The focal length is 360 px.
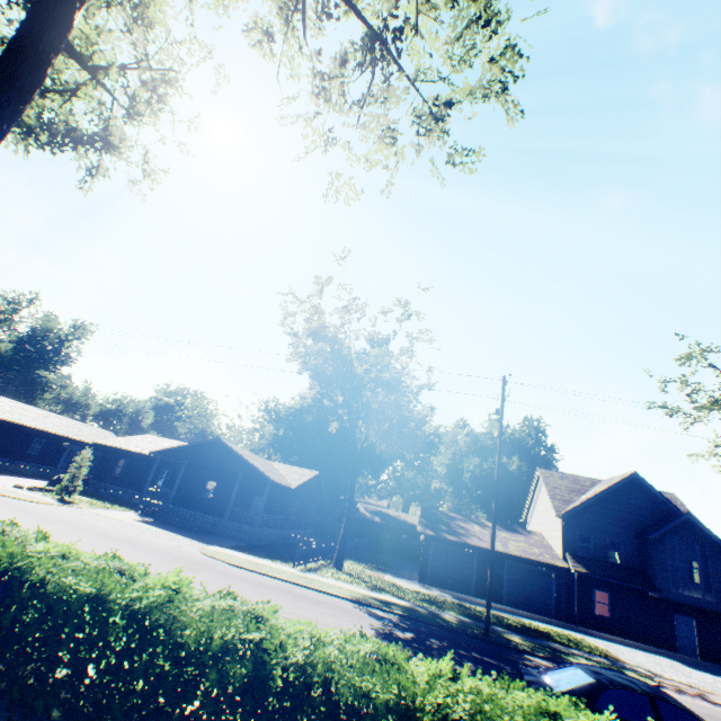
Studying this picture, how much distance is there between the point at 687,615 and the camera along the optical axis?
957 inches

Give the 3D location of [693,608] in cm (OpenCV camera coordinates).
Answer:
(2255, 1683, 2442)

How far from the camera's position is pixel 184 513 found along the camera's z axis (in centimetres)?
2661

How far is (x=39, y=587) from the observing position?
5.56 metres

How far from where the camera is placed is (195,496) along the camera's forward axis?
1297 inches

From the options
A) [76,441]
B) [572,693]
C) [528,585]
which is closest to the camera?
[572,693]

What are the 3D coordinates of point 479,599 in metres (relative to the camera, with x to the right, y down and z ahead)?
(8.52, 17.16, 25.84)

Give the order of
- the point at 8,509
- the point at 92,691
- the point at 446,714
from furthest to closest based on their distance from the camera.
the point at 8,509
the point at 92,691
the point at 446,714

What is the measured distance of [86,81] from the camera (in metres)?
7.80

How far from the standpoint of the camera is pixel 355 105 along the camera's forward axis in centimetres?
980

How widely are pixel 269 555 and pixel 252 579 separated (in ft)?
25.7

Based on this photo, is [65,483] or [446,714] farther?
[65,483]

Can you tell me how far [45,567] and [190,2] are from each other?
13070 millimetres

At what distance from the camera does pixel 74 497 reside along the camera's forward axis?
26.3m

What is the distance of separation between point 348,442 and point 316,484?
1445 centimetres

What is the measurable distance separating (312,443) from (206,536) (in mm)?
23688

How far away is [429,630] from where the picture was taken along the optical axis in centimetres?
1440

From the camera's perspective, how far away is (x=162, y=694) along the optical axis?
15.4 ft

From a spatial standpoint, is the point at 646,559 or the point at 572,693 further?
the point at 646,559

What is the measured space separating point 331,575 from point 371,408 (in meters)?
33.7

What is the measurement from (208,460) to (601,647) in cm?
2784

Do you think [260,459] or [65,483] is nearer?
[65,483]

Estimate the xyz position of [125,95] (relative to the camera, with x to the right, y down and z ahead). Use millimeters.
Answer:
(-5457, -6163, 8375)
